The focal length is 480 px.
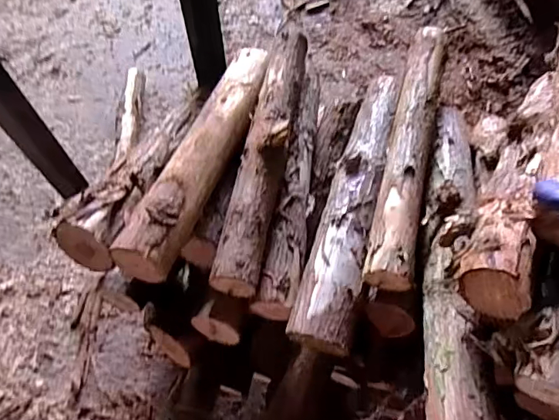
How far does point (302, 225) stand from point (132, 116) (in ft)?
3.656

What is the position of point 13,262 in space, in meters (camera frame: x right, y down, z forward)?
(-0.828, 0.164, 1.484)

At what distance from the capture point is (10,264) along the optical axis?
58.39 inches

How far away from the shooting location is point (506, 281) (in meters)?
0.522

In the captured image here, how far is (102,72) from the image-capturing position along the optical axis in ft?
6.031

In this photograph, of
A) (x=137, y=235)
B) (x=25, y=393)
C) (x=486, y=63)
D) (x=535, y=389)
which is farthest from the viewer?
(x=486, y=63)

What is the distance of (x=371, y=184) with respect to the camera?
2.487 feet

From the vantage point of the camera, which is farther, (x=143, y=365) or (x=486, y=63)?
(x=486, y=63)

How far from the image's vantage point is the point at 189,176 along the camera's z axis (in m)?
0.717

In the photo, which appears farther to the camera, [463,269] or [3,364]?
[3,364]

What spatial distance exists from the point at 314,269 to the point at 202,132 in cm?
28.6

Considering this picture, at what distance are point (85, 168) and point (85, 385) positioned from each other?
0.705 metres

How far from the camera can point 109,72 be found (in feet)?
6.031

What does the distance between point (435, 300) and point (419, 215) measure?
133 mm

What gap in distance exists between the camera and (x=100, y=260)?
68.1 cm

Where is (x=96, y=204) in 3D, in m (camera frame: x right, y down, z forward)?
(-0.266, -0.008, 0.694)

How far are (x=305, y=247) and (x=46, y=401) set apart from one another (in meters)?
0.964

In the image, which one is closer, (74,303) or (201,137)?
(201,137)

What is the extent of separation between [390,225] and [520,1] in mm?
1856

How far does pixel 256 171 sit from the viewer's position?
2.479 feet

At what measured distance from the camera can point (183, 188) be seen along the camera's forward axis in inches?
27.64

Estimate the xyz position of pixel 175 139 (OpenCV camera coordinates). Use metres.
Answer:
(-0.184, -0.125, 0.844)

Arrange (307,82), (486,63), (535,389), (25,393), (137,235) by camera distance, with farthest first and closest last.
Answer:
1. (486,63)
2. (25,393)
3. (307,82)
4. (137,235)
5. (535,389)
